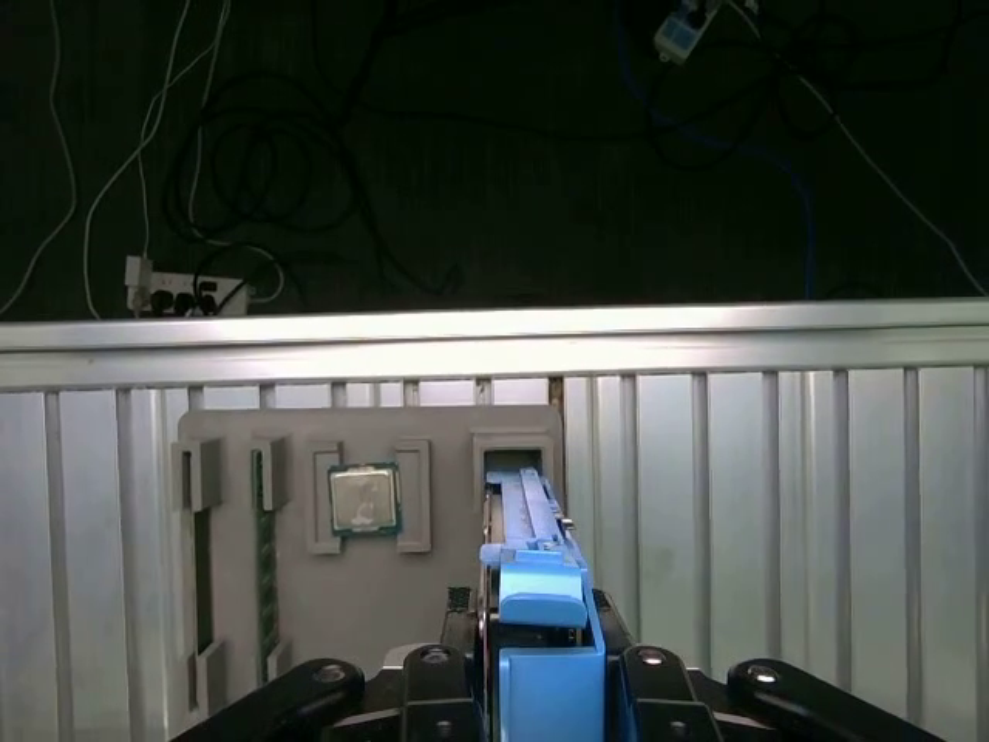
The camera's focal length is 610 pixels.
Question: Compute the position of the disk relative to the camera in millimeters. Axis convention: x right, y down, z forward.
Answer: (8, 47, 131)

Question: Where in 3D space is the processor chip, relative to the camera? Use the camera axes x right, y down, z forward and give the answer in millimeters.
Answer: (-67, 64, 318)

